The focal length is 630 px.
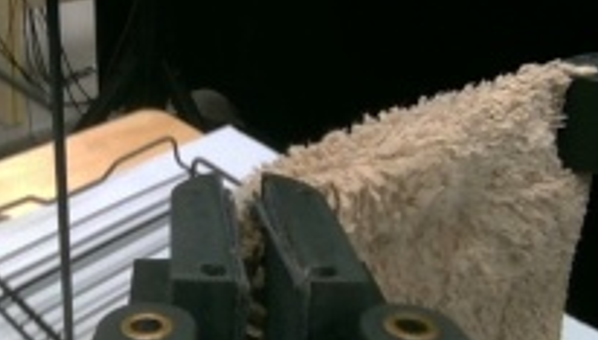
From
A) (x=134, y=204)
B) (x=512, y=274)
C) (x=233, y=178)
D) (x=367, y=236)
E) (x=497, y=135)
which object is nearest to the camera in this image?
(x=367, y=236)

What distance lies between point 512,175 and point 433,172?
3.1cm

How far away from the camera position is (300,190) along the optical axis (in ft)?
0.346

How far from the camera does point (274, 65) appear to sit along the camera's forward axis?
156.6 cm

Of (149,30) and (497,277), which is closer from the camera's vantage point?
(497,277)

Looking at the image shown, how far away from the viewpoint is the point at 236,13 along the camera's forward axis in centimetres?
158.8

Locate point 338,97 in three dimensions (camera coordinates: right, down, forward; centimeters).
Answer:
(8.2, -16.4, 148.0)

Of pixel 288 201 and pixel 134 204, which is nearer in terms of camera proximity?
pixel 288 201

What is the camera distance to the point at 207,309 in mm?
78

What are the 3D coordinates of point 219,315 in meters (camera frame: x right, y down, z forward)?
(-0.010, 0.018, 0.079)

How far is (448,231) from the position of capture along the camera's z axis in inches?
6.34

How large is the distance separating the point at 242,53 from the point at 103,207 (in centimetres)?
119.3

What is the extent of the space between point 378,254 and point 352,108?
4.400 ft

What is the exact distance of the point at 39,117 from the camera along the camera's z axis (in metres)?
1.705

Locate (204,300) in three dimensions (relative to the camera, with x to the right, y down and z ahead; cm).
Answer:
(-1.2, 1.6, 7.8)

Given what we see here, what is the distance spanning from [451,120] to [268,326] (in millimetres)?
84

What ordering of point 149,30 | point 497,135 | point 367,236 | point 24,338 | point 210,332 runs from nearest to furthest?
point 210,332
point 367,236
point 497,135
point 24,338
point 149,30

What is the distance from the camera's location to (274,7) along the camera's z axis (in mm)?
1513

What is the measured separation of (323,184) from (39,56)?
166.9 cm

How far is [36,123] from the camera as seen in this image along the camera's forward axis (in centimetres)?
168.6

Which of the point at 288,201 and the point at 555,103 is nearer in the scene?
the point at 288,201

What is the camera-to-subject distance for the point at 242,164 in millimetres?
563

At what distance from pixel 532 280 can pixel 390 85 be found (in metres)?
1.229
